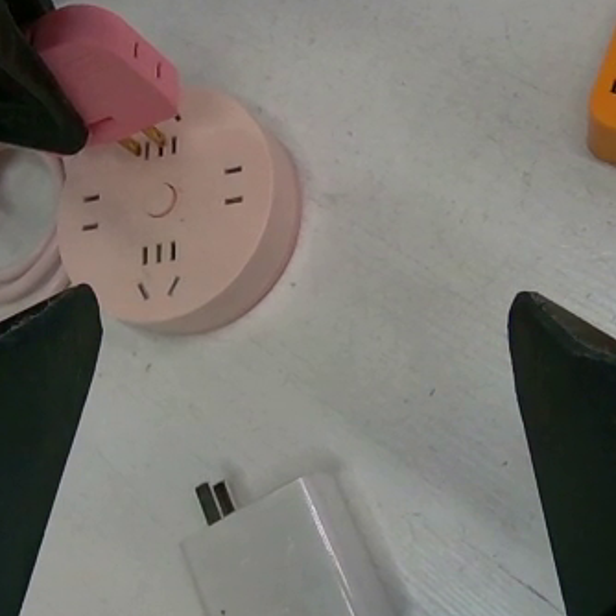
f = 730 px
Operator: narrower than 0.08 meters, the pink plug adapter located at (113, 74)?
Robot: Yep.
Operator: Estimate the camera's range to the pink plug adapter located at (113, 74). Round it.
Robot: 24 centimeters.
